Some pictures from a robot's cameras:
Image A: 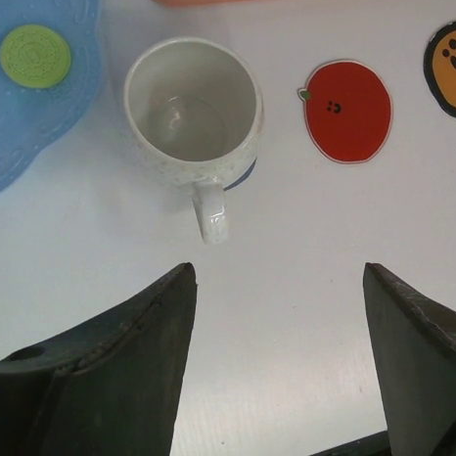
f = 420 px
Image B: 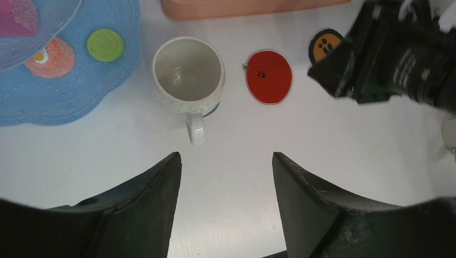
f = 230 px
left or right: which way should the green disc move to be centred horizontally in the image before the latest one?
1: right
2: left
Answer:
1
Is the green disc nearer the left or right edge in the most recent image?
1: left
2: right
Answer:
1
